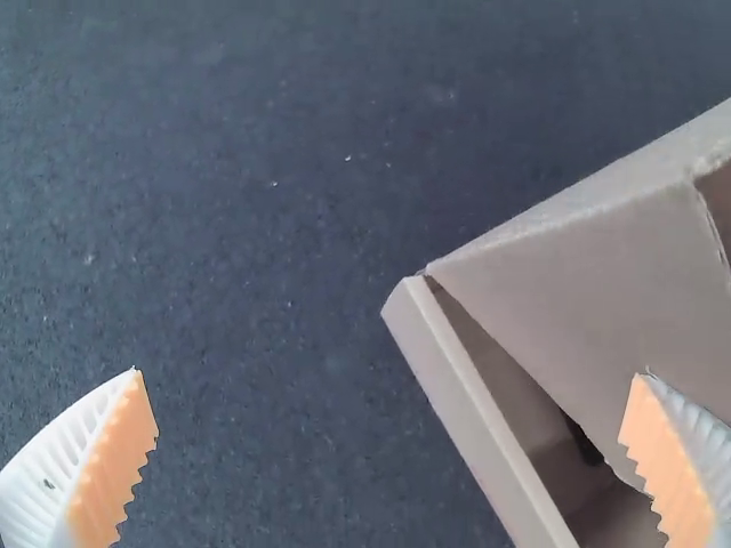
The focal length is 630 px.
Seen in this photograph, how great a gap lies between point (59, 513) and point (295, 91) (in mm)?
240

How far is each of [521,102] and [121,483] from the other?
25.6cm

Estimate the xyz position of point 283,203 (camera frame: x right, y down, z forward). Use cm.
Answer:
(-4.8, -3.6, 27.2)

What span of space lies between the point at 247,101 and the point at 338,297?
0.341 feet

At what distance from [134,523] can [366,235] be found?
167 millimetres

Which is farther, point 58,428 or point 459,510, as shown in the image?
point 459,510

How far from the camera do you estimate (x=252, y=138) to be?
277 millimetres

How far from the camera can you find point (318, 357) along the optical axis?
26.2cm

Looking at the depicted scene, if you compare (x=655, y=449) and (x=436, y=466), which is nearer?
(x=655, y=449)

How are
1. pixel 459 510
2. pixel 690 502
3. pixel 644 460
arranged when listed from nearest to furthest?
pixel 690 502 < pixel 644 460 < pixel 459 510

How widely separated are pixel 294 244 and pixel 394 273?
4.5 cm

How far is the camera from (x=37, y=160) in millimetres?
264

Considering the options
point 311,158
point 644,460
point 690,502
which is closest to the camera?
point 690,502

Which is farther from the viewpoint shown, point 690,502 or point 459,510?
point 459,510

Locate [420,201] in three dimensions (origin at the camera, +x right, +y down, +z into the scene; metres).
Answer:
(0.012, -0.037, 0.279)

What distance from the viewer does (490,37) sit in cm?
30.1

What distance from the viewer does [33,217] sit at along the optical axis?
0.259 metres

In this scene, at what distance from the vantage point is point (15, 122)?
0.874 feet

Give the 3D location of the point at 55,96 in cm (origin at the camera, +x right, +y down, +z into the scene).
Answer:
(-17.8, -9.9, 27.1)

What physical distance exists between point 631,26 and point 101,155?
0.972 feet

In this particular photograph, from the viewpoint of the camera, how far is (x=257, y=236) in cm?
26.9

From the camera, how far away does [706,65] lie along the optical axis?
31.6 centimetres

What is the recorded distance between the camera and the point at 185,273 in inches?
10.32
